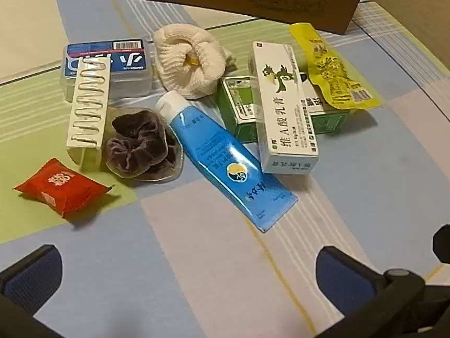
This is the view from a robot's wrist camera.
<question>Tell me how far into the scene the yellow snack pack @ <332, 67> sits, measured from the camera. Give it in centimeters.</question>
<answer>Roughly 35cm from the viewpoint.</answer>
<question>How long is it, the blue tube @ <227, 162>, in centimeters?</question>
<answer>About 14cm, I think.</answer>
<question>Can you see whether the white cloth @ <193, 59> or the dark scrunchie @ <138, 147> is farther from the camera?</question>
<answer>The white cloth sits farther back.</answer>
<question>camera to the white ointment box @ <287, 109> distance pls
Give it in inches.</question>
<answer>12in, roughly.</answer>
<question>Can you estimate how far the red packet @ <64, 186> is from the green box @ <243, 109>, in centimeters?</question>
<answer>Approximately 16cm.</answer>
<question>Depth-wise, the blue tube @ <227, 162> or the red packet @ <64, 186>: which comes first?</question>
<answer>The red packet is the nearer one.</answer>
